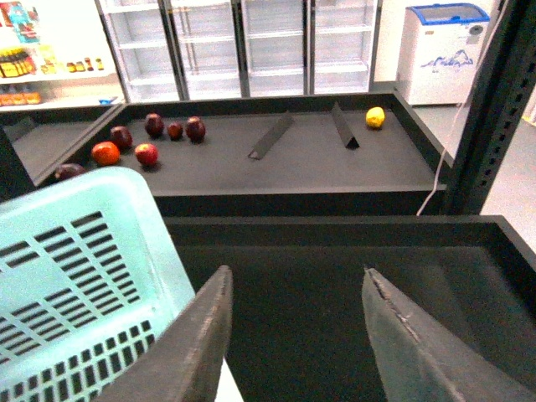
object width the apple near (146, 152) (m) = 0.072
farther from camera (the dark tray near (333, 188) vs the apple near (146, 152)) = apple
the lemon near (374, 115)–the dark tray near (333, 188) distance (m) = 0.564
